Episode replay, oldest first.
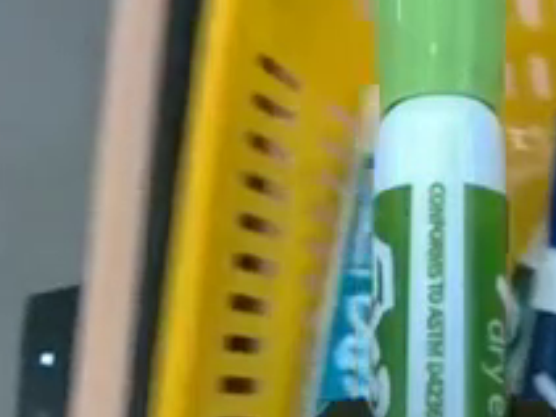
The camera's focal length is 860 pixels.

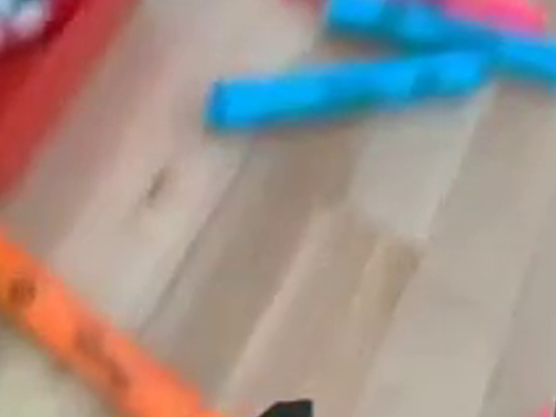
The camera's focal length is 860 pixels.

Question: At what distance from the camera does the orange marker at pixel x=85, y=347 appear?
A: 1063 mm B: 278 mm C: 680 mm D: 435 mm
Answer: B

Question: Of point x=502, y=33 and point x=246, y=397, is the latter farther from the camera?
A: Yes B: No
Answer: B

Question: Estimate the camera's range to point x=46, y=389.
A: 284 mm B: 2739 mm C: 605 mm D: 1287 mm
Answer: A

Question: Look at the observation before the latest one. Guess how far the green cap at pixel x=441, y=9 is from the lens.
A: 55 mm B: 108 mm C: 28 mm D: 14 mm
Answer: B

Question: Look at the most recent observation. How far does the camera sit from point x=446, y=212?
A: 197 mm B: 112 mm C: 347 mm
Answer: C

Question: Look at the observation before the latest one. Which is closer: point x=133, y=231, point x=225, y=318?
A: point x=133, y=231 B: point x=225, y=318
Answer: B

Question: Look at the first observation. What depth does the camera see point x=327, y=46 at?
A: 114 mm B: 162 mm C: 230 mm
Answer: B

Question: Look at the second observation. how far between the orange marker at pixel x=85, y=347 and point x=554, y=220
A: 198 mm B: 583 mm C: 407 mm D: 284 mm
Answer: A

